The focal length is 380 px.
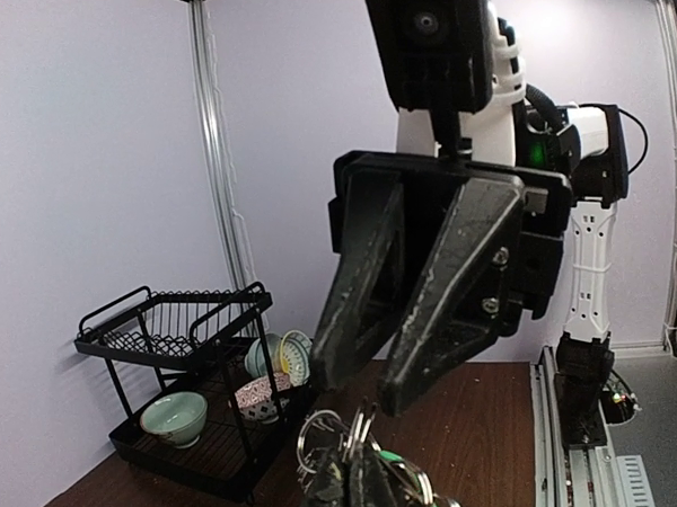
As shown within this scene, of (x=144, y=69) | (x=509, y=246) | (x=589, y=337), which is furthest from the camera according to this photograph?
(x=144, y=69)

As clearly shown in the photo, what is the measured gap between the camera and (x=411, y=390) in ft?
0.300

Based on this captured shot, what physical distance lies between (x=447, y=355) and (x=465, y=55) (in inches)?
3.65

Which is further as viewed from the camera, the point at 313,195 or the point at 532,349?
the point at 313,195

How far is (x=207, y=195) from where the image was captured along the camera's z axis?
0.891 metres

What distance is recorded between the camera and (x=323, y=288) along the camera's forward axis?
0.892 meters

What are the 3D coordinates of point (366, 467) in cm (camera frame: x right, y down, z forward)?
(0.6, 4.9, 7.7)

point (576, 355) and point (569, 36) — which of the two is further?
point (569, 36)

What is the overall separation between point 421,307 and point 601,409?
23.87 inches

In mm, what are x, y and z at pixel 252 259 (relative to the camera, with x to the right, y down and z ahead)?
(-221, 15, 955)

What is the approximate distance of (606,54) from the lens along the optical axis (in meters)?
0.517

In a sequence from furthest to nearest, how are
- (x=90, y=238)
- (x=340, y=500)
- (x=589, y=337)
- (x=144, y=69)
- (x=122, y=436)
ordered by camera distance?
1. (x=144, y=69)
2. (x=90, y=238)
3. (x=122, y=436)
4. (x=589, y=337)
5. (x=340, y=500)

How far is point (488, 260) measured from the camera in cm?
10.8

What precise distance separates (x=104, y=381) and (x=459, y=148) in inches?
27.95

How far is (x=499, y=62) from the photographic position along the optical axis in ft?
0.375

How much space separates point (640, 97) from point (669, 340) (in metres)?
0.488

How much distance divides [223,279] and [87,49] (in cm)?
63.2

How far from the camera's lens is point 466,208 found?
11.4 centimetres

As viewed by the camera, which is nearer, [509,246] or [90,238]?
[509,246]

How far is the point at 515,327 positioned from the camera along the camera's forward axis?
0.145 m

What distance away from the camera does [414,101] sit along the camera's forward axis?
11.8 cm

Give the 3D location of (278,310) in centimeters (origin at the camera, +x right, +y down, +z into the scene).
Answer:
(-15.6, 14.6, 96.3)

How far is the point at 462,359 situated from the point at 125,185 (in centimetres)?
74.0
